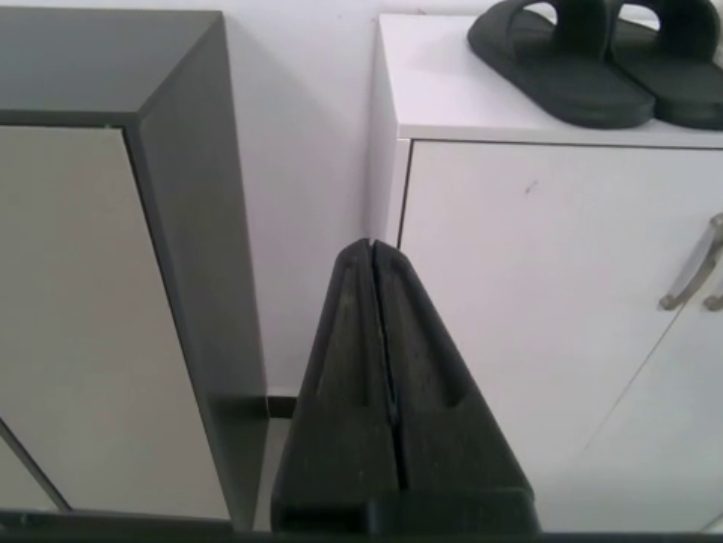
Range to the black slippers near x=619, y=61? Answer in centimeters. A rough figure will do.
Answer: ~31 centimeters.
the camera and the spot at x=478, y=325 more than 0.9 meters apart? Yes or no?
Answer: No.
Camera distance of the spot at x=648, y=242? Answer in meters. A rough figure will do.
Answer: ~0.32 meters.
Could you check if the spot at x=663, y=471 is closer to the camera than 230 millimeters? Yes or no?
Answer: No.
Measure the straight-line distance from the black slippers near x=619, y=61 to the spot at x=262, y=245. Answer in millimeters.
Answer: ~378 millimeters.
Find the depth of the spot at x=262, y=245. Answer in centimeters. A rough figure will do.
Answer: ~56 centimeters.
